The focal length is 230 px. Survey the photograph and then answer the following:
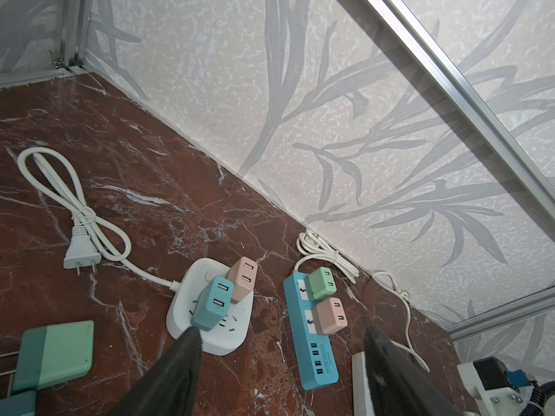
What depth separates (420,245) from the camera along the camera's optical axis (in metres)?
0.606

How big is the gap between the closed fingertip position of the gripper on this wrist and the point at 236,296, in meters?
0.218

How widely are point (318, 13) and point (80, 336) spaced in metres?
0.511

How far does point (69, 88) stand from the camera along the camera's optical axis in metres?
0.403

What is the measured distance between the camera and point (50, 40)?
0.439m

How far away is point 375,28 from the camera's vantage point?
38.5 centimetres

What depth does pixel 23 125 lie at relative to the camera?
1.050 ft

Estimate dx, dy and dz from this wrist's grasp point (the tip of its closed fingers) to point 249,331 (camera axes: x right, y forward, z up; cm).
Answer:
(-4.1, 24.4, -11.6)

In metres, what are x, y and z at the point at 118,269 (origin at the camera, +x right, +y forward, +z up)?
(-0.191, 0.286, -0.069)

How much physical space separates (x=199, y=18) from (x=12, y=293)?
1.478 ft

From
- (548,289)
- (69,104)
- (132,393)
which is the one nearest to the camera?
(132,393)

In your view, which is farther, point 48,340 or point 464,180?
point 464,180

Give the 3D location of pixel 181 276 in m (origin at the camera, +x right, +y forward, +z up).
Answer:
(-0.132, 0.328, -0.088)

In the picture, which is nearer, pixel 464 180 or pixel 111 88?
pixel 111 88

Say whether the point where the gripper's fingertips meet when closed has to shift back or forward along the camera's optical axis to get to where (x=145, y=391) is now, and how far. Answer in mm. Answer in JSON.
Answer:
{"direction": "back", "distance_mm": 30}

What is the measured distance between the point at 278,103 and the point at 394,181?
0.304m

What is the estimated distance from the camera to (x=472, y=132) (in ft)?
1.459

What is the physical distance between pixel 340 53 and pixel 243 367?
0.489 meters

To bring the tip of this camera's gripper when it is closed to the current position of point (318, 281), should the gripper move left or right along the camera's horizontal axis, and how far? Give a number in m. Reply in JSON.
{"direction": "right", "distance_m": 0.068}

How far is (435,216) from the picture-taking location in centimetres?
55.5

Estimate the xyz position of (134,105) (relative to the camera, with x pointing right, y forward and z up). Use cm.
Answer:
(-28.5, 47.1, 19.0)

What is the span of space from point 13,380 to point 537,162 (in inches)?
31.26

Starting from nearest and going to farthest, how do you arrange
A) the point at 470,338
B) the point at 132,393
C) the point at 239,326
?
the point at 132,393
the point at 239,326
the point at 470,338

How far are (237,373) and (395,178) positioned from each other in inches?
18.38

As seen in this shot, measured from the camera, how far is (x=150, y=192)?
0.377 meters

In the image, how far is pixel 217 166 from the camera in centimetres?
51.5

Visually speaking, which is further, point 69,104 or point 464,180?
point 464,180
